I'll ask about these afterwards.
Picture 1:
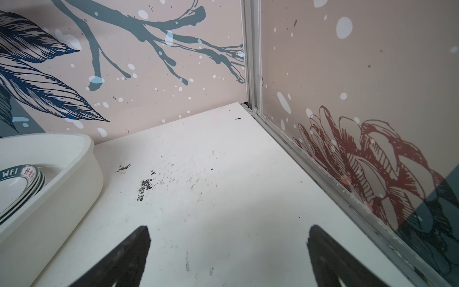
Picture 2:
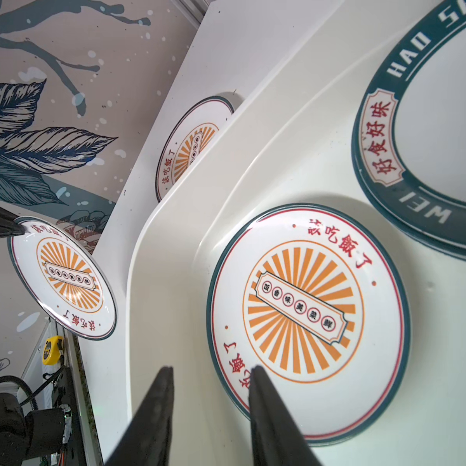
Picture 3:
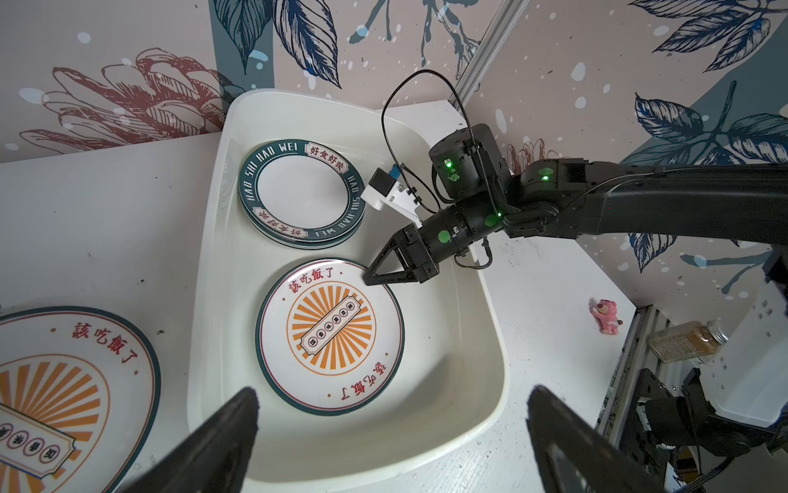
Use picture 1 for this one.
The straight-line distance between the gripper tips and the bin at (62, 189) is 263mm.
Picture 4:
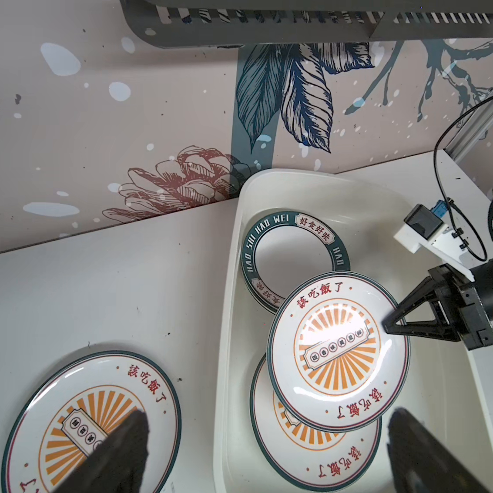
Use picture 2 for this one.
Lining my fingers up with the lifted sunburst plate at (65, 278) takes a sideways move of 192mm to the left.
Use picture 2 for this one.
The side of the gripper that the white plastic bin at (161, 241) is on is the left.
